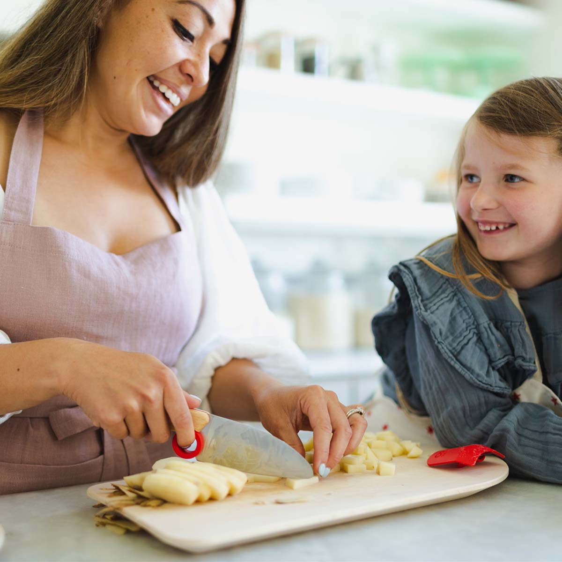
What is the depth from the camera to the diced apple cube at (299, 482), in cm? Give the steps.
Edges: (285, 484), (318, 481)
Real size parallel to the image plane ≈ 4.0 cm
Size in the image = √((318 - 285)² + (484 - 481)²) = 33 px
Focal length ≈ 650 px
Depth = focal length × real size / size in the image = 650 × 4.0 / 33 = 78.8 cm
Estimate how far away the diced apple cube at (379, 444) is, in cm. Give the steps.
Edges: (367, 444), (387, 445)
Real size parallel to the image plane ≈ 2.9 cm
Size in the image = √((387 - 367)² + (445 - 444)²) = 20 px
Depth = focal length × real size / size in the image = 650 × 2.9 / 20 = 94.2 cm
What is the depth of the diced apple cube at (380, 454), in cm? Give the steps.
Edges: (371, 451), (392, 453)
Real size parallel to the image plane ≈ 2.9 cm
Size in the image = √((392 - 371)² + (453 - 451)²) = 21 px
Depth = focal length × real size / size in the image = 650 × 2.9 / 21 = 89.8 cm
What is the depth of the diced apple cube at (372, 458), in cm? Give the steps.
Edges: (370, 449), (368, 470)
Real size parallel to the image plane ≈ 2.8 cm
Size in the image = √((370 - 368)² + (470 - 449)²) = 21 px
Depth = focal length × real size / size in the image = 650 × 2.8 / 21 = 86.7 cm
